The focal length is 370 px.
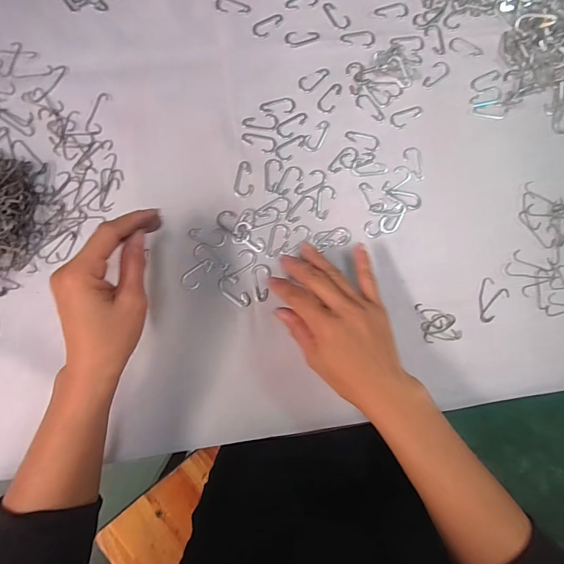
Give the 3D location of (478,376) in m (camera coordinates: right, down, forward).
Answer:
(0.190, 0.091, 0.355)

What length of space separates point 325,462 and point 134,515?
0.302m

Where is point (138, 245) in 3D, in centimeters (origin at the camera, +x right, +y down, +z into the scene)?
(-11.3, -2.9, 29.0)

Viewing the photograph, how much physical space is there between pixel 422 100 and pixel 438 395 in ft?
0.998

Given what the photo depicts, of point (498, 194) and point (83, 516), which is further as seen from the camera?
point (498, 194)

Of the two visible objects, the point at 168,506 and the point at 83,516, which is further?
the point at 168,506

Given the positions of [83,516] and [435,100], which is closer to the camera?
[83,516]

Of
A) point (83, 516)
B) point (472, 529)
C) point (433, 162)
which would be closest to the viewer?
point (472, 529)

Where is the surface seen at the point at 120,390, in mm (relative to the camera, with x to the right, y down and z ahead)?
(-153, 103, 349)

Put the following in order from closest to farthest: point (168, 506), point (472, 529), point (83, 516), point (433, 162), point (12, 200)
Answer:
point (472, 529), point (83, 516), point (12, 200), point (433, 162), point (168, 506)

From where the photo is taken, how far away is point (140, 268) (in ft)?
0.944

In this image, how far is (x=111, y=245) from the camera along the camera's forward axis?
0.266 m

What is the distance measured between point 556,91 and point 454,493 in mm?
414

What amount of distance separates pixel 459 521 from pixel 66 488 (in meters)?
0.278

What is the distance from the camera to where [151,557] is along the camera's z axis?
482 millimetres

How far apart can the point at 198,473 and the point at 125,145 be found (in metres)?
0.415

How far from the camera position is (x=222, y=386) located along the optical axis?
1.146 ft

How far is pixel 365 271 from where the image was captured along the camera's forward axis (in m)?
0.329

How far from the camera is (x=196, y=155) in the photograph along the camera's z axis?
0.375 m

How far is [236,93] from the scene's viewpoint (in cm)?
38.3

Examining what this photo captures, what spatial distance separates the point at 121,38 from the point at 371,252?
34.4cm

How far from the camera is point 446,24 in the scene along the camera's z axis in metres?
0.402

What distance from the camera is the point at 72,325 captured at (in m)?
0.260
